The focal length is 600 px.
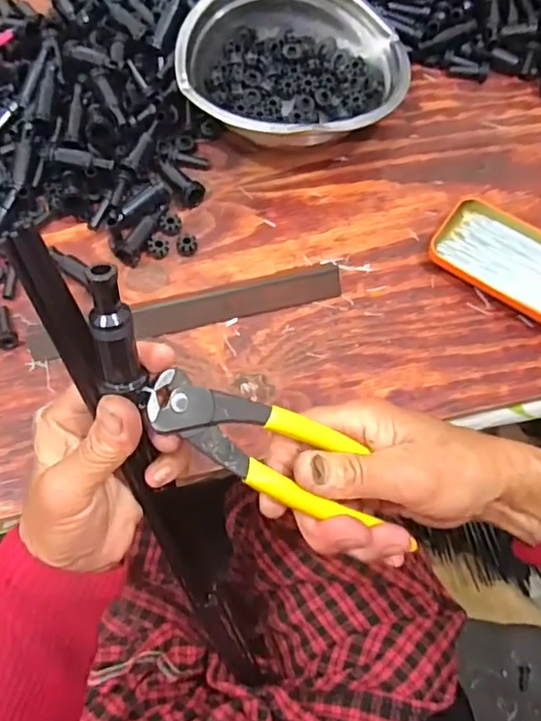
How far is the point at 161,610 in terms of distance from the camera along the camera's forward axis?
546 millimetres

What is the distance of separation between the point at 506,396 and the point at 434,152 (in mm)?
251

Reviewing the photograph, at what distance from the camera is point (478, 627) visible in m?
1.183

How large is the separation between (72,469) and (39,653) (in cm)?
11.0

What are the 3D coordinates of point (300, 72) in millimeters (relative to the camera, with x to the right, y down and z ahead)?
(29, -288, 598)

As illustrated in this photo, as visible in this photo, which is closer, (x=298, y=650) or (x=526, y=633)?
(x=298, y=650)

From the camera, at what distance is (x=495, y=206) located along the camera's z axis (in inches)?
22.06

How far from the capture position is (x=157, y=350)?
27.2 cm

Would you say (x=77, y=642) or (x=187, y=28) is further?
(x=187, y=28)

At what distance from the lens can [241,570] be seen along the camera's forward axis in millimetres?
640

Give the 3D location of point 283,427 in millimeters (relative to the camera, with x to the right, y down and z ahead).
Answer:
(6, 33, 303)

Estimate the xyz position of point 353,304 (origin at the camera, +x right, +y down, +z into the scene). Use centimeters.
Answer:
(7.0, -4.8, 52.3)

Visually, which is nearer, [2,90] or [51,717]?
[51,717]

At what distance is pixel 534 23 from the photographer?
63.8 cm

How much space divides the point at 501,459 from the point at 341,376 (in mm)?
193

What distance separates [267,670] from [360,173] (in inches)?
19.25

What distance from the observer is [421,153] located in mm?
591

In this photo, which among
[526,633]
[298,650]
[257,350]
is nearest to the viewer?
[257,350]

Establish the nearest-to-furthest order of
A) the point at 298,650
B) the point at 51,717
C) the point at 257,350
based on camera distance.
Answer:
the point at 51,717
the point at 257,350
the point at 298,650

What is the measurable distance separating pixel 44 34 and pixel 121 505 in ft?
1.657

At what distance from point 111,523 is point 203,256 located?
0.944ft

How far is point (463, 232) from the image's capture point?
1.823 ft

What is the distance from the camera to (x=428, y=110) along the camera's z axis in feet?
2.049
